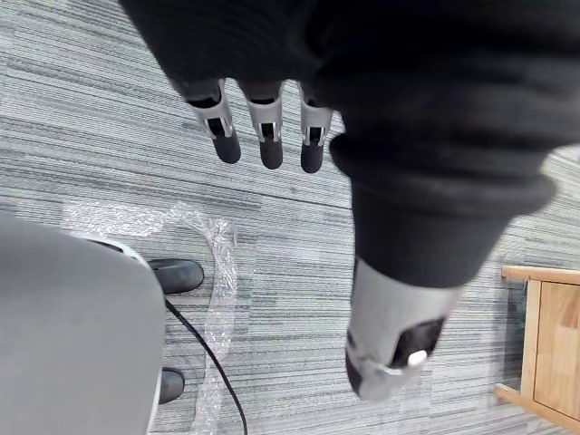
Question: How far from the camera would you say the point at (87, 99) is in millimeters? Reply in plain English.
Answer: The depth at the point at (87, 99) is 525mm.

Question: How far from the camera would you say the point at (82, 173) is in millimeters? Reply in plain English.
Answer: The depth at the point at (82, 173) is 515mm.

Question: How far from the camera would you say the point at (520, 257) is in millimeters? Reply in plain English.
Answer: The depth at the point at (520, 257) is 975mm.

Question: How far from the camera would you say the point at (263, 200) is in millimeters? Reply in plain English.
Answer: The depth at the point at (263, 200) is 638mm.

